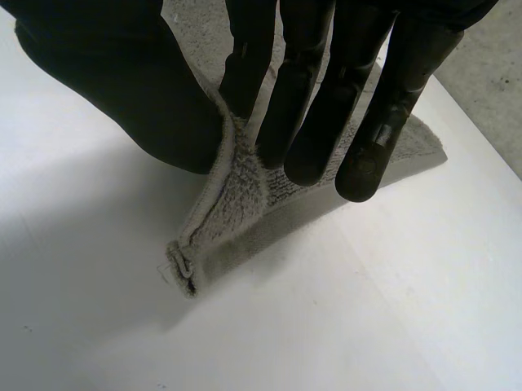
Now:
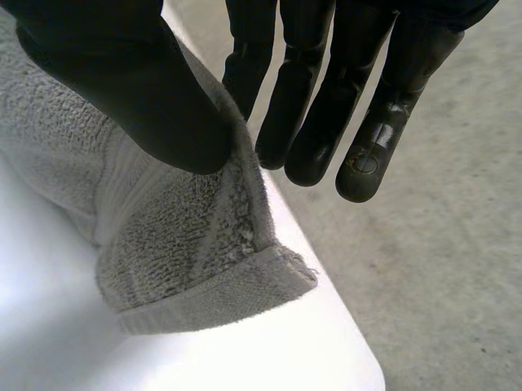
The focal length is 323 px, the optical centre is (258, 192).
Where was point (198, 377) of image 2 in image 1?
[459, 286]
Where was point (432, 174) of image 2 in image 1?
out of view
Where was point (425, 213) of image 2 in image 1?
out of view
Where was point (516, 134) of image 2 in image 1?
out of view
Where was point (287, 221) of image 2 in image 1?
[464, 122]
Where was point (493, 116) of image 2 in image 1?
out of view
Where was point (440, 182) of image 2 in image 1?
out of view
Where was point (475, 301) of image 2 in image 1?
out of view
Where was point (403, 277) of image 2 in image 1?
out of view
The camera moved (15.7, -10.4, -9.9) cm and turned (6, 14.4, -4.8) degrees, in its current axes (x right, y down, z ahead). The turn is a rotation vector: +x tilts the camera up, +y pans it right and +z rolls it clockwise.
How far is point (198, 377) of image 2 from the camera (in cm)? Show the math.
In image 1: (459, 286)
Lens distortion: small
Without the rotation = (459, 286) rotated by (-6, -14.4, 4.8) degrees = (356, 324)
Disparity in x = 356 - 198 = 158 px
Pixels from centre = 356 - 258 = 98 px
Depth = (focal length · move right - pixels from centre · move ahead) / disparity = (323 · 15.7 - 98 · (-9.9)) / 158 = (5071.1 - (-970.2)) / 158 = 6041.3 / 158 = 38.2 cm
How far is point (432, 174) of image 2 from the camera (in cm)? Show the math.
In image 1: out of view, so can't triangulate
Depth ≈ 63.2 cm
